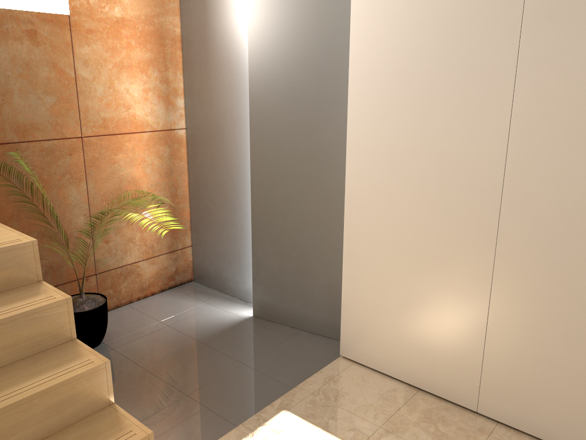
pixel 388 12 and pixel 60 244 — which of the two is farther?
pixel 60 244

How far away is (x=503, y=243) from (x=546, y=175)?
34 centimetres

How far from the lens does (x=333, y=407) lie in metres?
2.47

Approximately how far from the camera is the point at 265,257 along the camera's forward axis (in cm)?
331

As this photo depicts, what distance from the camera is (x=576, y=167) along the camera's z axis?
1.93 meters

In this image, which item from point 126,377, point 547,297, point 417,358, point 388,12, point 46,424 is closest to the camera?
point 46,424

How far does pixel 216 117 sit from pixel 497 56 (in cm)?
201

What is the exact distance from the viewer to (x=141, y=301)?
3708 millimetres

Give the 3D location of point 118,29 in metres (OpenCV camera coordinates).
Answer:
(-1.11, -1.21, 3.24)

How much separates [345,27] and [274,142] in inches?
30.7

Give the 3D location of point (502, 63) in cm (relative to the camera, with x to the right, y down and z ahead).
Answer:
(84, -63, 203)

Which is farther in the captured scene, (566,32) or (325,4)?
(325,4)

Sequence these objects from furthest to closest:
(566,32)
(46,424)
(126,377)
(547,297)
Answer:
(126,377) → (547,297) → (566,32) → (46,424)

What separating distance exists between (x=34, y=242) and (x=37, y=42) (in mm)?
1424

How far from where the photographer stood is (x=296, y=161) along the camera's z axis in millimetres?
3027

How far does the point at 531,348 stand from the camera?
2185 mm

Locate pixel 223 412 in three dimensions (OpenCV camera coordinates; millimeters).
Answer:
(-339, 938, 2472)

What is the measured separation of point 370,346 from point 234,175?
4.93ft

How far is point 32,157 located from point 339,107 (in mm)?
1813

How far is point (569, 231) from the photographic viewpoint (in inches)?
78.5

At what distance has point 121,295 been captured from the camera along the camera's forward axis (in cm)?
360

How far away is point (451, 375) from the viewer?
2.47 metres
